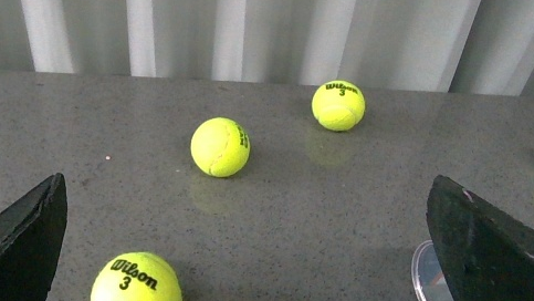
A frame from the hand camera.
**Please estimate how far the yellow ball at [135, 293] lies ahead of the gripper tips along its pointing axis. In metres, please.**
roughly 0.126 m

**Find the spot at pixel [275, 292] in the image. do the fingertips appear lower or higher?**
higher

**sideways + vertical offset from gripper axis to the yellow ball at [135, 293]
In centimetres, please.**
left by 5.7 cm and down by 20.7 cm

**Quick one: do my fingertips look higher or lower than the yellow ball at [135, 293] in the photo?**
higher

